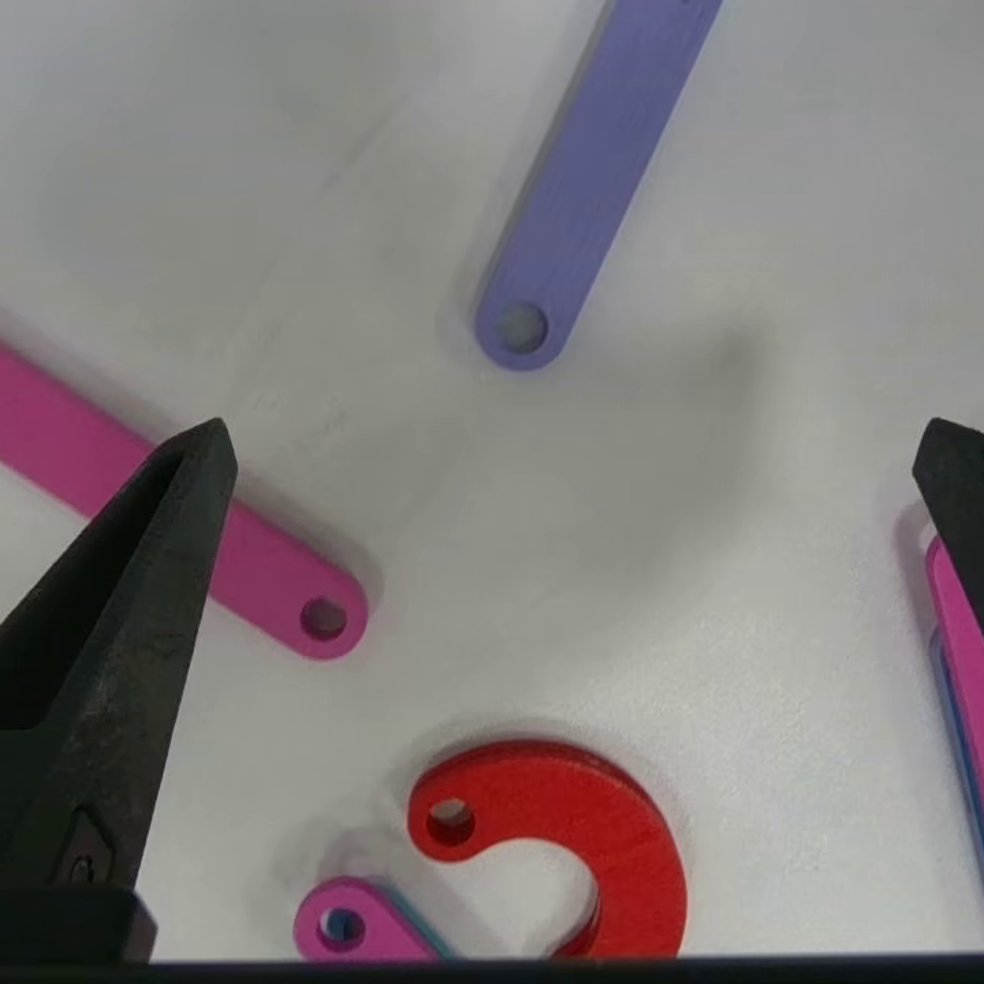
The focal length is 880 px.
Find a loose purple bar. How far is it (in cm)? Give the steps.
Position in the image: (588, 179)
Opposite edges: (538, 150), (634, 193)
Span in the image = sqrt((634 - 538)**2 + (193 - 150)**2) = 105 px
Physical span ~ 2.1 cm
Distance = focal length * physical span / span in the image = 880 * 2.1 / 105 = 17.6 cm
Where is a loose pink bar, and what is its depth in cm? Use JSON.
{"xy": [55, 439], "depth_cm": 16.6}
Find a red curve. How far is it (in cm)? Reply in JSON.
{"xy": [603, 828], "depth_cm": 18.1}
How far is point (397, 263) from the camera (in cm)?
17.2
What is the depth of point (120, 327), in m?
0.171
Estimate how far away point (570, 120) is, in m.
0.164
